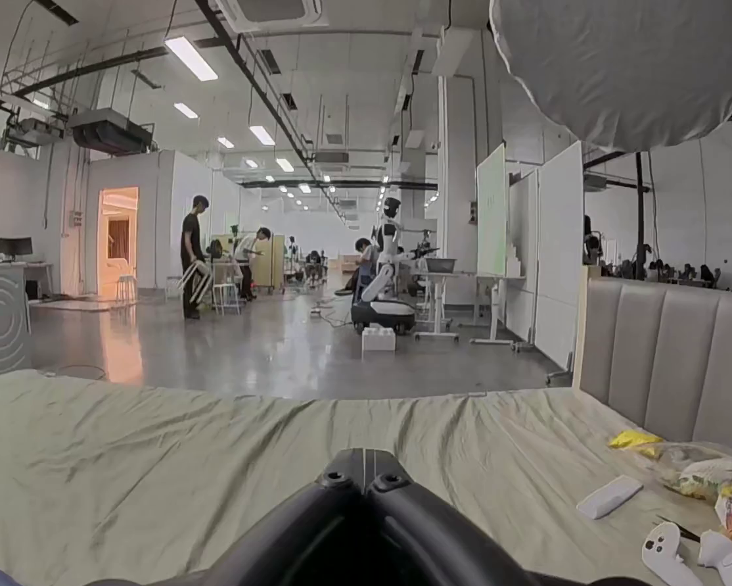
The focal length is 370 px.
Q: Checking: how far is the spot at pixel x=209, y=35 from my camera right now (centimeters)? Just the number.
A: 396
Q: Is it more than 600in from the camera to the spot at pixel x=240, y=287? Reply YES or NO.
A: NO
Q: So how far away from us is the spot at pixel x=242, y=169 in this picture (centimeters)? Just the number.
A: 749
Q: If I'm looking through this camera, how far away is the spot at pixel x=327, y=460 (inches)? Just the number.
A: 26
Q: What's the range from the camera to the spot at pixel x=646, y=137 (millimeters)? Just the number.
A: 897
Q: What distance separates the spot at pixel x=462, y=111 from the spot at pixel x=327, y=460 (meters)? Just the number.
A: 6.33
